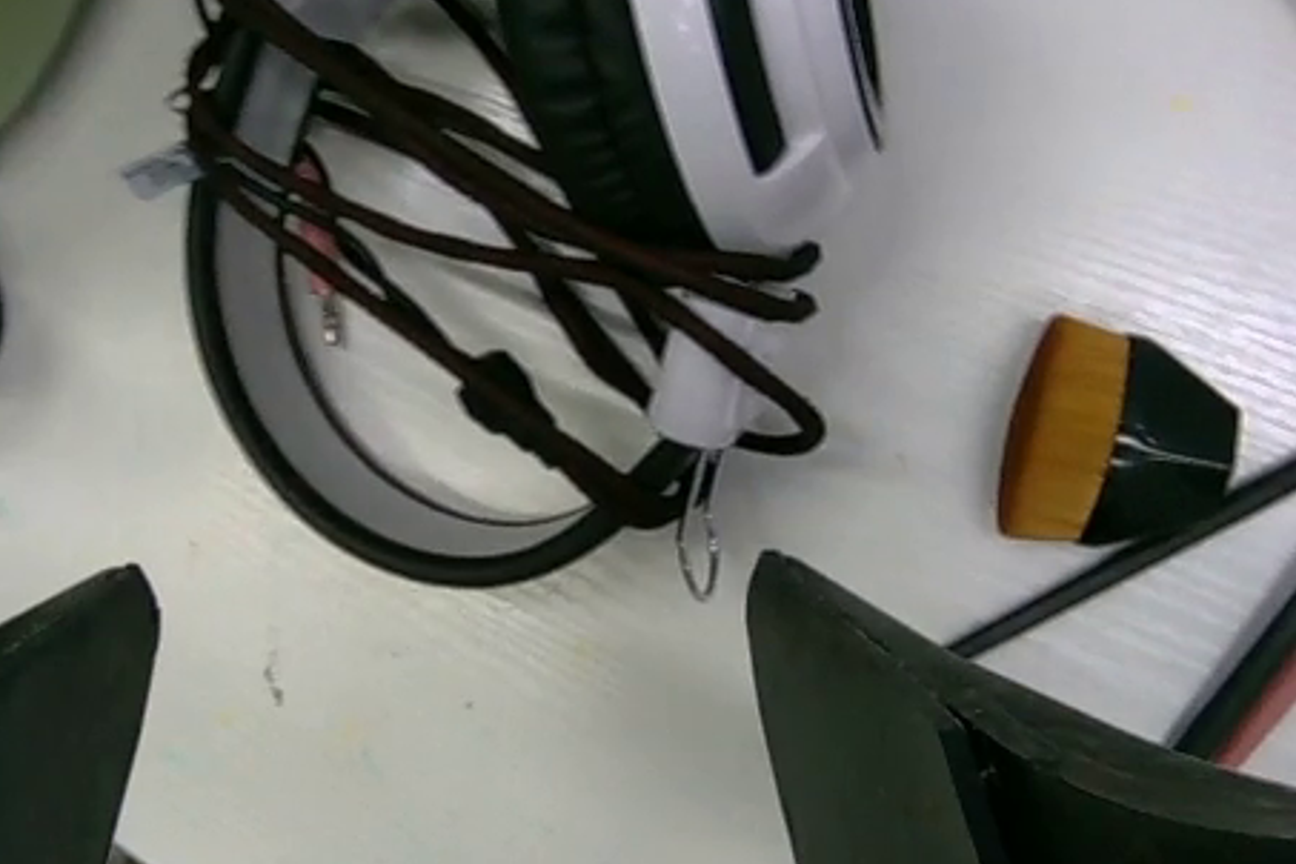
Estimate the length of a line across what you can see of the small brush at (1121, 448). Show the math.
Real size ~ 4.3 cm
Edges: (1097, 545), (1148, 339)
Size in pixels = sqrt((1148 - 1097)**2 + (545 - 339)**2) = 212 px
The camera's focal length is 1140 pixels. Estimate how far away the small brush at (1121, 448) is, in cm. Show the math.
Distance = focal length * real size / size in pixels = 1140 * 4.3 / 212 = 23.1 cm
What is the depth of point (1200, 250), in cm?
23.6
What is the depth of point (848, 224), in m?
0.264
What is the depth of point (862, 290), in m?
0.263
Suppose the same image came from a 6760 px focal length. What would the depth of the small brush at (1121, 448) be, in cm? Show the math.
Distance = focal length * real size / size in pixels = 6760 * 4.3 / 212 = 137.1 cm
